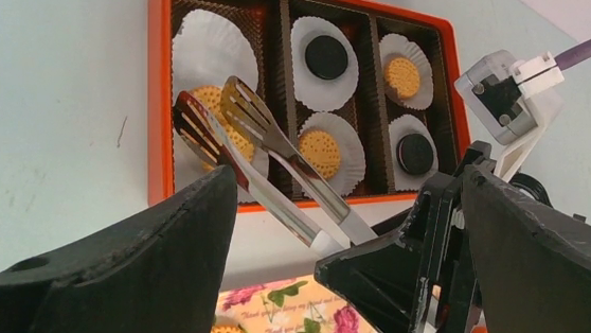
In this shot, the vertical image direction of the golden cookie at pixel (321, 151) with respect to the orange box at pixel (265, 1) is down.
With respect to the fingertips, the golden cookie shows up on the left side of the frame.
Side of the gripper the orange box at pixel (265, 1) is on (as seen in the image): left
